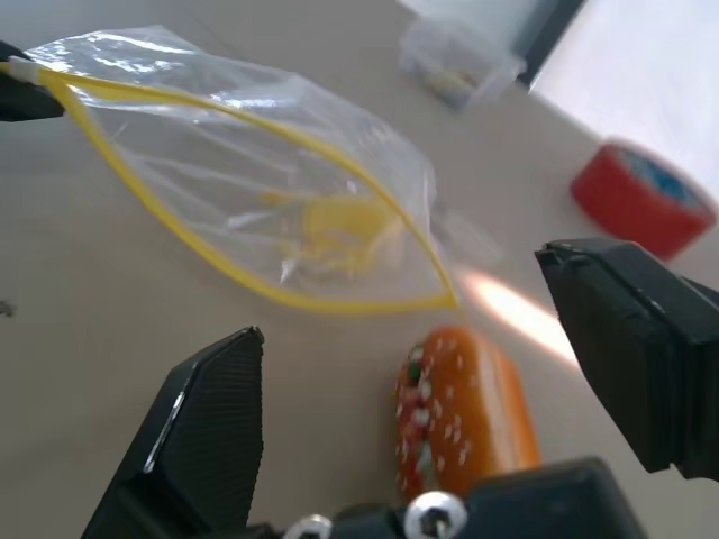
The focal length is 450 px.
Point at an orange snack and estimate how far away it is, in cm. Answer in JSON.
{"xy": [466, 410], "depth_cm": 15.6}
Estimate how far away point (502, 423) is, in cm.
15.2
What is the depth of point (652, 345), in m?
0.062
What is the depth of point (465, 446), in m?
0.149
